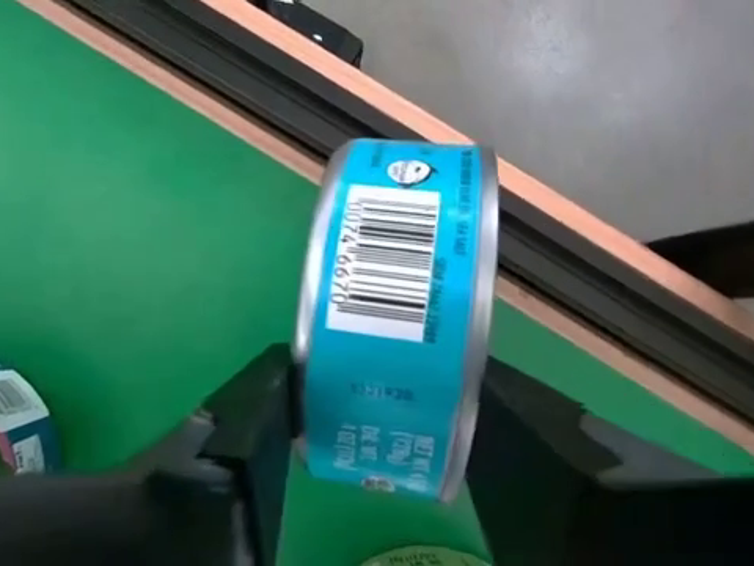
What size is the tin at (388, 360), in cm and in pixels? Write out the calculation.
Real size: about 7.2 cm
Edge pixels: (370, 488), (419, 142)
Size in the image = sqrt((419 - 370)^2 + (488 - 142)^2) = 349 px
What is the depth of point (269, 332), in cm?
17.3
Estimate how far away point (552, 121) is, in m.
0.94
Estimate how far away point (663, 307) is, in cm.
16.7
